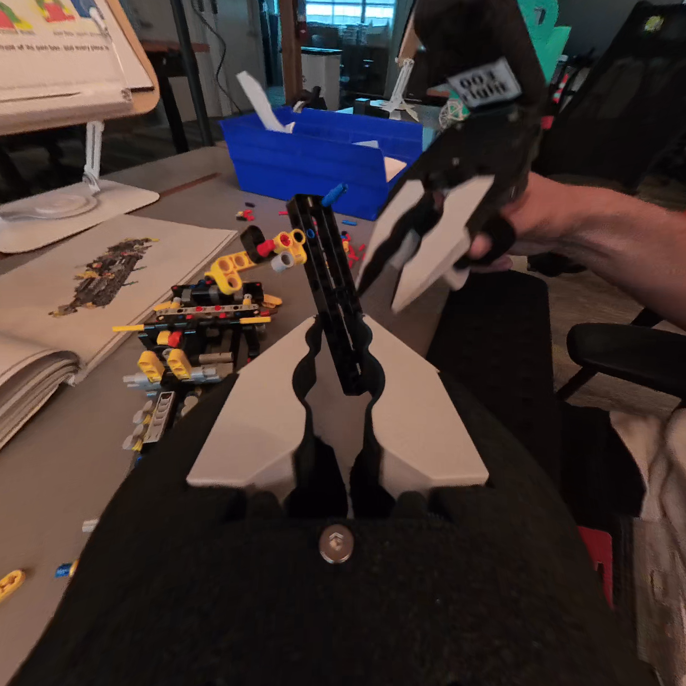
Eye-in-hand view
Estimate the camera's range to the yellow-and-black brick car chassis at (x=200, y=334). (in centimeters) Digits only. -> 22.8
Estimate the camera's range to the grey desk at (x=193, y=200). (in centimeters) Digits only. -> 48.6
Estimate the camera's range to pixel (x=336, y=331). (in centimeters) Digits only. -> 14.0
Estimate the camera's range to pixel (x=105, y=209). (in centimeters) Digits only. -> 43.8
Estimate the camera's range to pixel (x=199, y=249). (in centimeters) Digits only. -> 37.2
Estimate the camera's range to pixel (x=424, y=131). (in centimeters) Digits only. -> 89.9
